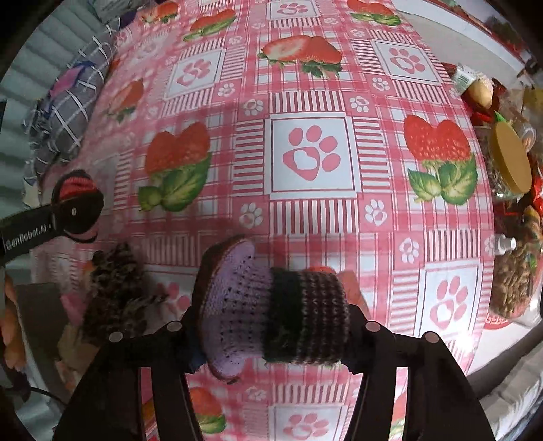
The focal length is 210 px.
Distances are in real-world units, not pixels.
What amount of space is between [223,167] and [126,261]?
0.121 meters

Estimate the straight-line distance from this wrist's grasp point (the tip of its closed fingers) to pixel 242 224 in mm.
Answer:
50

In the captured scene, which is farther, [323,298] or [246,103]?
[246,103]

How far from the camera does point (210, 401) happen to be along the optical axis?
13.6 cm

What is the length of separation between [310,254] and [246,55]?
0.212 meters

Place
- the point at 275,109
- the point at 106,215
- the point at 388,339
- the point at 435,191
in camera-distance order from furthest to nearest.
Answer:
the point at 106,215 → the point at 275,109 → the point at 435,191 → the point at 388,339

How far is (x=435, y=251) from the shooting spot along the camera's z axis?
11.7cm

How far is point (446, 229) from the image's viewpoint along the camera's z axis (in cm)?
11.6

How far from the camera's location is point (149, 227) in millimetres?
162

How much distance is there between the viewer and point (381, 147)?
0.132 m

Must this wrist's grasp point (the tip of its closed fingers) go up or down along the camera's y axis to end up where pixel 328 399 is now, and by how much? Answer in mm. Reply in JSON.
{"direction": "down", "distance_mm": 94}

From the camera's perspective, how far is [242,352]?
0.247 feet

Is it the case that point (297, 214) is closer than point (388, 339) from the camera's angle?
No

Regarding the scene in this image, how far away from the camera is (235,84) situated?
0.161 meters

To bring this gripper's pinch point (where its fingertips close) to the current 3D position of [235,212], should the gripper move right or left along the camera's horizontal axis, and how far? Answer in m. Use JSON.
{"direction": "left", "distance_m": 0.027}

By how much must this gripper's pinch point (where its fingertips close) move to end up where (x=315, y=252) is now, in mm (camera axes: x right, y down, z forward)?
(28, -23, 5)

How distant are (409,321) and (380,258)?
0.054 m

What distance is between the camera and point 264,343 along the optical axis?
0.074m

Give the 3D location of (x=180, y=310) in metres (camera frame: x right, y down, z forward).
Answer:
(-0.073, 0.063, 0.148)

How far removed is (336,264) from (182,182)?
0.134 meters

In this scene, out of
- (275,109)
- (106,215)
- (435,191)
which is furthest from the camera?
(106,215)

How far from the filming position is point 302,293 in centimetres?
8.1

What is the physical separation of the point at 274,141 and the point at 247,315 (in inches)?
4.87

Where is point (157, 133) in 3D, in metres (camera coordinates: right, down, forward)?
(-0.115, -0.100, 0.172)

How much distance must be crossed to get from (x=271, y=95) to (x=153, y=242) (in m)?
0.161

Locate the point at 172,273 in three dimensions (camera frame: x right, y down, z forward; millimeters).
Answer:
(-80, 34, 152)
